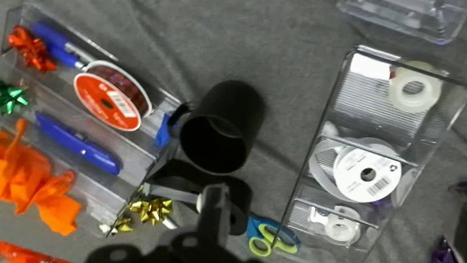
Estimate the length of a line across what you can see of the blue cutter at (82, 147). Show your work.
True size ≈ 13.6 cm
Edge pixels: (36, 118), (119, 170)
Size in the image = √((119 − 36)² + (170 − 118)²) = 98 px
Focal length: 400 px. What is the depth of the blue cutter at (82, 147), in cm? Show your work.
Depth = focal length × true size ÷ size in the image = 400 × 13.6 ÷ 98 = 55.5 cm
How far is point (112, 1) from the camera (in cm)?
49.6
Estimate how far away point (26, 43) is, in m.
0.520
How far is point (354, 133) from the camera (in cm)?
50.0
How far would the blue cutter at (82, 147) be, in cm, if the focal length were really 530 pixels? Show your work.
Depth = focal length × true size ÷ size in the image = 530 × 13.6 ÷ 98 = 73.6 cm
